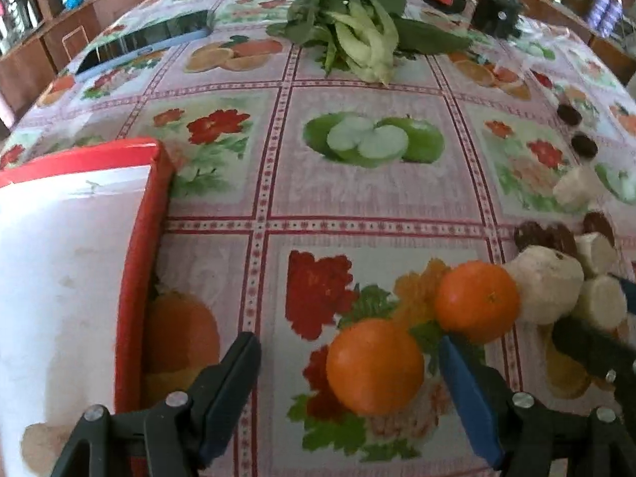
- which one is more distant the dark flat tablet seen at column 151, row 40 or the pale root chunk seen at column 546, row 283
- the dark flat tablet
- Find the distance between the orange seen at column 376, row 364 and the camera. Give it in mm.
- 95 millimeters
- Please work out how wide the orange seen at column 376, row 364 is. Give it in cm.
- 3.4 centimeters
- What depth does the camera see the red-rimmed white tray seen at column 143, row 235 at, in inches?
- 4.3 inches
